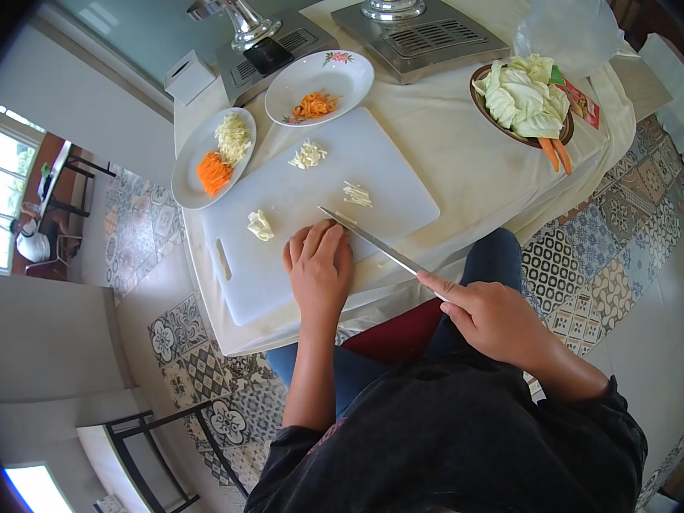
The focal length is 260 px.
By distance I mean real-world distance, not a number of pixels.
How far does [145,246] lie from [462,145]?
2.049 metres

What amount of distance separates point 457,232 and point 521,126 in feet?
0.619

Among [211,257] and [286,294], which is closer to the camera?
[286,294]

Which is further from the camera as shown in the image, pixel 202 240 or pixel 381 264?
pixel 202 240

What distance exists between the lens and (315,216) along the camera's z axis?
0.373 m

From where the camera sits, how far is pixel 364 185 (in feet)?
1.191

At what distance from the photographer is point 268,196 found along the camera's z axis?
15.89 inches

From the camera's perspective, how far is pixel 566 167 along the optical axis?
0.746ft

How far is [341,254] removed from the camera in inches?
13.48

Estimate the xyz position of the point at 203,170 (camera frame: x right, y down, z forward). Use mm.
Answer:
(-266, -165, 433)

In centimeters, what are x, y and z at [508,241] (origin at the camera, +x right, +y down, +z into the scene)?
(39.6, -3.8, 53.9)

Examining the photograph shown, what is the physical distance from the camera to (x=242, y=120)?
17.34 inches

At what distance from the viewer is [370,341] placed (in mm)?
626

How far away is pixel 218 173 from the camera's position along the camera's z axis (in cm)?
41.9

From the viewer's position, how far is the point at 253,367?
3.814ft

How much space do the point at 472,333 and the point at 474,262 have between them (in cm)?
38.7

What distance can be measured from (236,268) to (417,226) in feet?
0.926

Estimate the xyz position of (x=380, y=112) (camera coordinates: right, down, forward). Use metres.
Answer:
(0.060, -0.236, 0.383)

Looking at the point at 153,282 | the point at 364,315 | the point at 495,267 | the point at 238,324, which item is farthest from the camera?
the point at 153,282

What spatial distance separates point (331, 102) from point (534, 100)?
330 mm

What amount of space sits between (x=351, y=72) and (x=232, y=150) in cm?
26.0

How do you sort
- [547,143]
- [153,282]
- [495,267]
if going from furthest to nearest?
1. [153,282]
2. [495,267]
3. [547,143]
